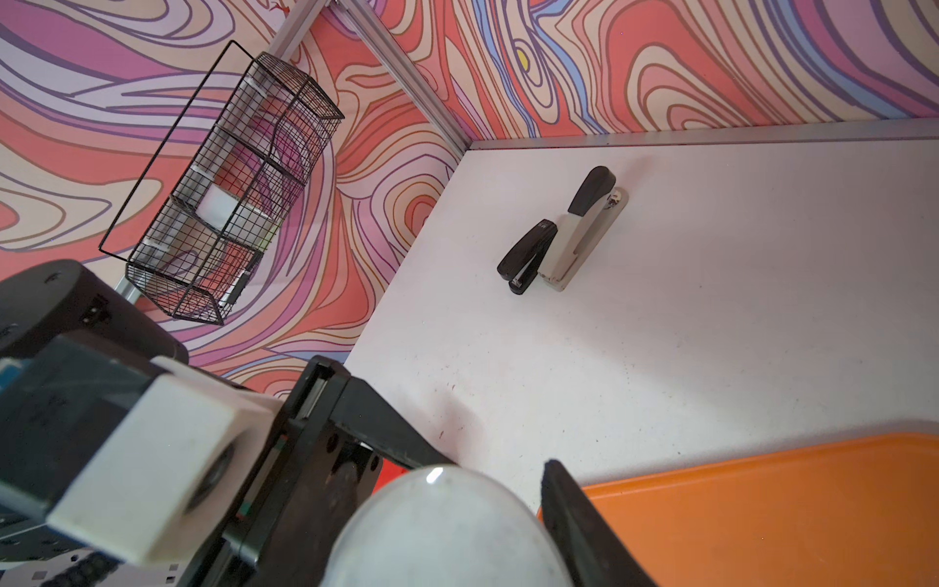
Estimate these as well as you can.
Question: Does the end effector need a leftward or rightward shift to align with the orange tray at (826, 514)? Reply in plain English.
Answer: In this image, the orange tray sits on the gripper's right.

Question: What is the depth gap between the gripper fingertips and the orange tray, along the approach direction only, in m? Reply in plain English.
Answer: Counting only the direction the gripper points, the orange tray is ahead of the jaw tips by 0.080 m.

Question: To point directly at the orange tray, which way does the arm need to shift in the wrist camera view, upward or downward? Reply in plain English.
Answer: For the jaws to point directly at the orange tray, the camera frame direction is down.

